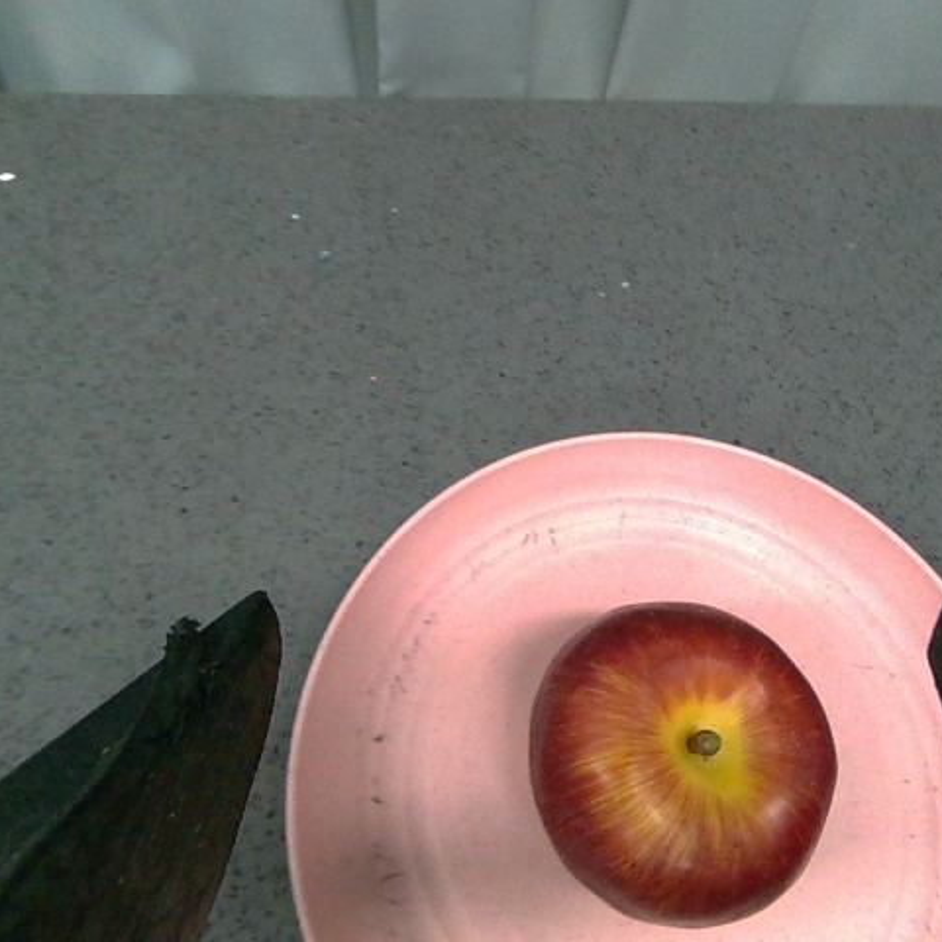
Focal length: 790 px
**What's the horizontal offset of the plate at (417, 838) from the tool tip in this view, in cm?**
4.3 cm to the left.

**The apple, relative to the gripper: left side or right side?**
Right.

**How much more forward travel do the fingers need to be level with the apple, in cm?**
Around 4.9 cm.

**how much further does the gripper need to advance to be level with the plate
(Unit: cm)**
Around 7.0 cm.

